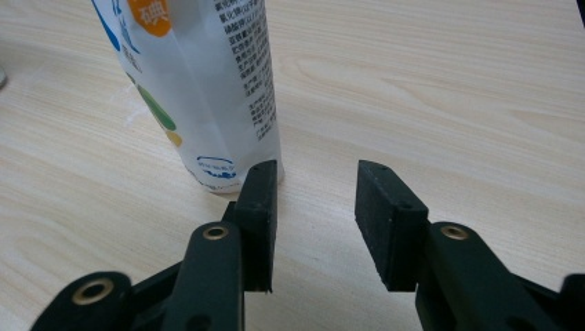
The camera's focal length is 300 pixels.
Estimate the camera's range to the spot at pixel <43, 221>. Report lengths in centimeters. The spot at pixel <43, 221> has a depth from the camera of 16.1 cm.
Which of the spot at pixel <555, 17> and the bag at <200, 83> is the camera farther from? Of the spot at pixel <555, 17> and the bag at <200, 83>, the more distant from the viewpoint is the spot at pixel <555, 17>.
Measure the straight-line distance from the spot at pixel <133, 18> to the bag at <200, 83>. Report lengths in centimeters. The segment joining the spot at pixel <133, 18> and the bag at <200, 83> has a length of 2.4 cm.
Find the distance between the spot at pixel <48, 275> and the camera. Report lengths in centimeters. The range from the camera to the spot at pixel <48, 275> is 14.4 cm.
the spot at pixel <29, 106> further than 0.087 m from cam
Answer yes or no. yes
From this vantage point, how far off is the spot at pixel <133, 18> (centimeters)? The spot at pixel <133, 18> appears at a camera distance of 7.2 cm.
